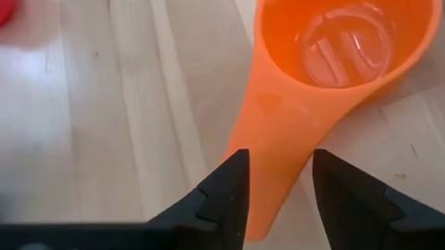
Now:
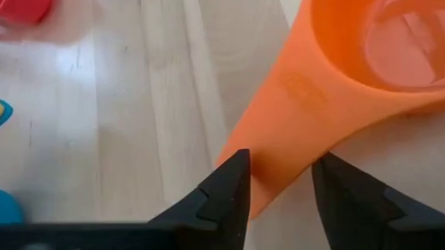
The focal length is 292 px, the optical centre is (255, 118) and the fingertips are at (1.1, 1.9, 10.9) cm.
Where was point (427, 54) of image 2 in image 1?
[352, 62]
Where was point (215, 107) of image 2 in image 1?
[184, 107]
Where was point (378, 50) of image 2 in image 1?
[316, 63]
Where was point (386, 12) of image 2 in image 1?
[316, 33]
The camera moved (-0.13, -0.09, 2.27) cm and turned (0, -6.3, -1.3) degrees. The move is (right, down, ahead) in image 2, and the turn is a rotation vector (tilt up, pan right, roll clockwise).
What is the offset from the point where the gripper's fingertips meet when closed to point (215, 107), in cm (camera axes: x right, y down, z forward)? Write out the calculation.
In image 1: (184, 107)
Lens distortion: small
With the camera's turn undone = (184, 107) rotated by (0, 6.3, 1.3) degrees = (218, 106)
Parallax in x = 218 − 215 = 3 px, too small to triangulate
Depth by eye ≈ 15.8 cm
Right of the camera = (x − centre x) × depth / focal length = (215 − 255) × 15.8 / 292 = -2.2 cm
Down from the camera = (y − centre y) × depth / focal length = (107 − 118) × 15.8 / 292 = -0.6 cm
Offset = (right, down, depth) − fingertips = (-2.2, -0.6, 15.8) − (1.1, 1.9, 10.9) = (-3.3, -2.5, 4.9) cm
Between the fingers? no
